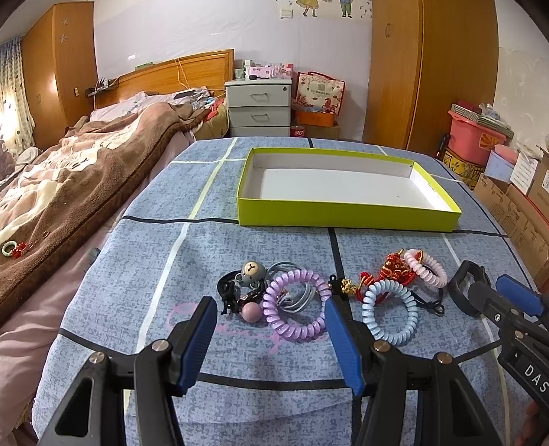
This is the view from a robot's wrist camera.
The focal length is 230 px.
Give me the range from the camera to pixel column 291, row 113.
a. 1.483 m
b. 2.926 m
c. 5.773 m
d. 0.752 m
a
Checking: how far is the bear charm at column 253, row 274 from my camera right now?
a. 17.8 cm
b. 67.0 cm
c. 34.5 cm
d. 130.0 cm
a
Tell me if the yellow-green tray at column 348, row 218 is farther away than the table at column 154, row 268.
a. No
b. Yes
b
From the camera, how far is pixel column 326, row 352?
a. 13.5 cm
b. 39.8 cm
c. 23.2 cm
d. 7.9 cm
a
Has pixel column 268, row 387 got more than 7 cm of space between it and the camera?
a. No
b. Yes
b
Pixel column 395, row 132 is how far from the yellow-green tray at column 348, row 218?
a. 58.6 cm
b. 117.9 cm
b
